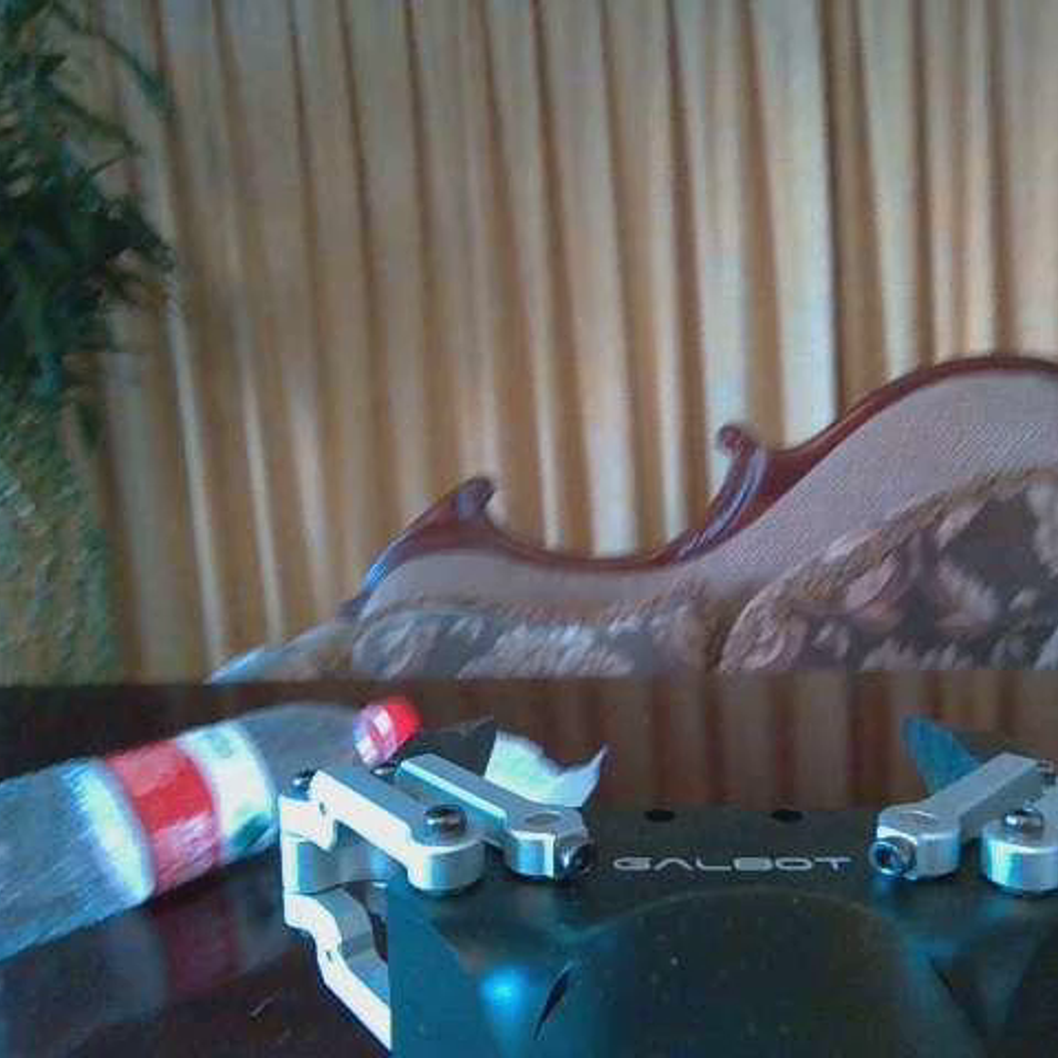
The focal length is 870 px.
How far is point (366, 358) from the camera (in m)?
2.427
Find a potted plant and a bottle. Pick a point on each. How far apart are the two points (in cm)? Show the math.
Potted plant: at (65, 247), depth ≈ 177.6 cm
Bottle: at (76, 843), depth ≈ 33.8 cm
Difference in the image plane ≈ 123.7 cm
Depth difference = 177.6 - 33.8 = 143.8 cm
Straight-line distance = √(difference in the image plane² + depth difference²) = √(123.7² + 143.8²) = 189.7 cm
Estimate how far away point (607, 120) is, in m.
2.248
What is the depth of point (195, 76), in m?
2.375
